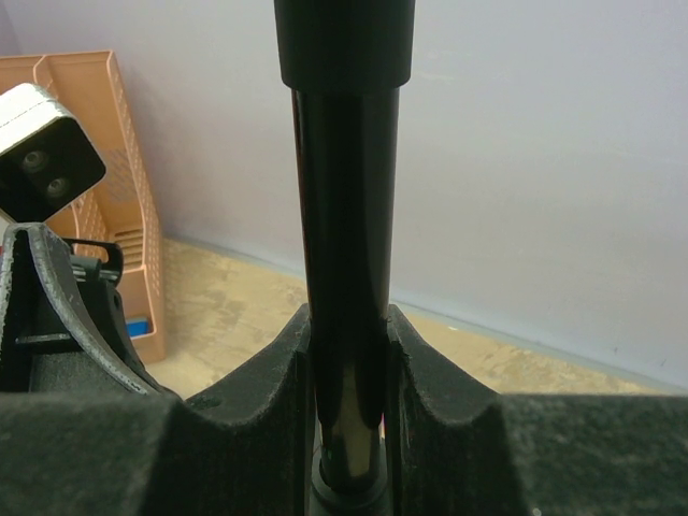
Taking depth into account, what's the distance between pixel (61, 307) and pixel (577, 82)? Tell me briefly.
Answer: The vector from pixel (61, 307) to pixel (577, 82) has a length of 446 mm.
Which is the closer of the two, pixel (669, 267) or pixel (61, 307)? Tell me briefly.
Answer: Checking pixel (669, 267) against pixel (61, 307), the one with less depth is pixel (61, 307).
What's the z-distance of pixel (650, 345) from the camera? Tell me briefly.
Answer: The range from the camera to pixel (650, 345) is 504 mm.
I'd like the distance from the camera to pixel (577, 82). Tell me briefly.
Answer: Along the camera's viewing axis, pixel (577, 82) is 422 mm out.
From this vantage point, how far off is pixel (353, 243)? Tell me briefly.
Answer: Pixel (353, 243) appears at a camera distance of 91 mm.
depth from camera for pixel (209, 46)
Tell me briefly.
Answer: Relative to the camera, pixel (209, 46) sits at a depth of 586 mm.
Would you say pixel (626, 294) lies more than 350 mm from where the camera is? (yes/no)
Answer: yes
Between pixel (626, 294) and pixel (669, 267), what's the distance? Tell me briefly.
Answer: The actual distance between pixel (626, 294) and pixel (669, 267) is close to 50 mm.
